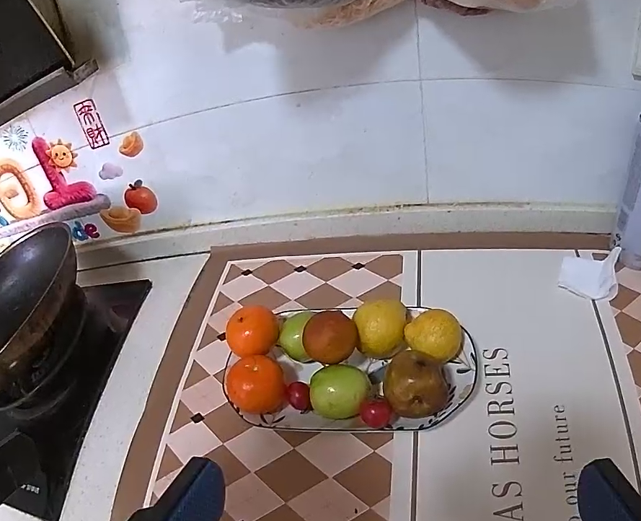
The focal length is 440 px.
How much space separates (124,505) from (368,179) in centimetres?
51.4

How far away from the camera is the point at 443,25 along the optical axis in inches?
17.57

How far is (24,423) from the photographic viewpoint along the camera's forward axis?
53.0 centimetres

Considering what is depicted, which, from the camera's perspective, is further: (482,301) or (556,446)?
(482,301)

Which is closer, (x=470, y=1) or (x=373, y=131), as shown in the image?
(x=470, y=1)

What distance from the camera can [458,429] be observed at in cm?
40.4

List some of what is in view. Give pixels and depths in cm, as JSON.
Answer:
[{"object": "oval plate", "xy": [464, 384], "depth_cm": 41.7}, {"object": "counter mat", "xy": [547, 424], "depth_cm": 38.1}]

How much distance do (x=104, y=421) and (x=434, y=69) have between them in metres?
0.597

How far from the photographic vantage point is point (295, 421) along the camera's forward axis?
440 mm

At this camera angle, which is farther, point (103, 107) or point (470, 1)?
point (103, 107)

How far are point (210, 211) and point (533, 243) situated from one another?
1.597ft

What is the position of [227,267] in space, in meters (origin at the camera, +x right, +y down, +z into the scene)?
(-0.144, 0.008, 0.681)

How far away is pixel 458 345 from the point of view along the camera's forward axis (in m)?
0.431

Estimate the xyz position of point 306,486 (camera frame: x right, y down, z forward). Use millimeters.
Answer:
(-19, 217, 395)

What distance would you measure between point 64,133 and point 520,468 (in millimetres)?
769

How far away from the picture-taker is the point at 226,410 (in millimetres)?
484

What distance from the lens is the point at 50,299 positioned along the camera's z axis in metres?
0.491

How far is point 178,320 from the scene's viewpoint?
615mm
